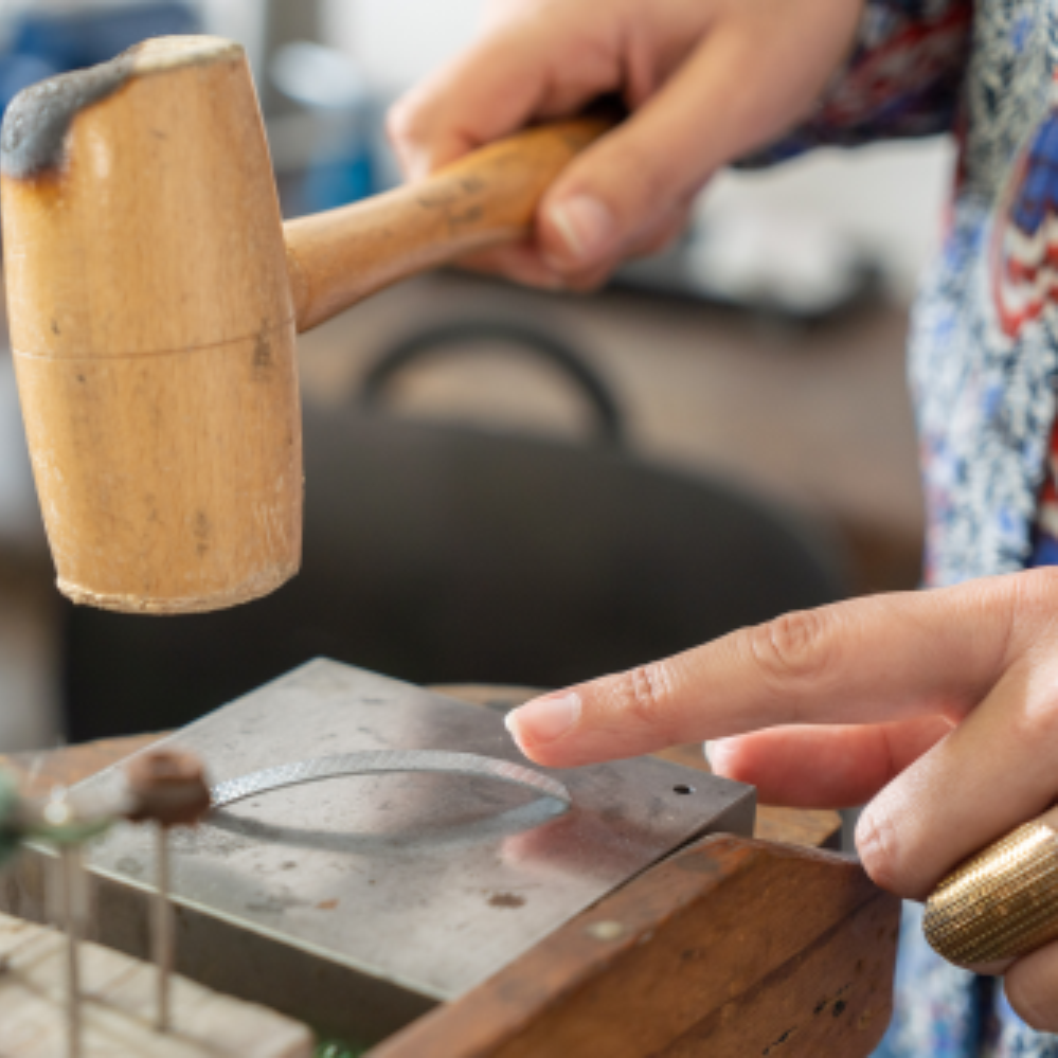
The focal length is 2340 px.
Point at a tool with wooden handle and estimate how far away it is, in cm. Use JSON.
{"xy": [198, 312], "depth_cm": 40.1}
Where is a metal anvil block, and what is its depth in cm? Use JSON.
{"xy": [382, 853], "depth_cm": 42.3}
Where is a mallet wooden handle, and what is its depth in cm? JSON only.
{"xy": [427, 220], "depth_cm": 48.5}
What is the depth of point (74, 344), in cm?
40.3
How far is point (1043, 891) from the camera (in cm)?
40.4
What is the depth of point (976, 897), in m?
0.412
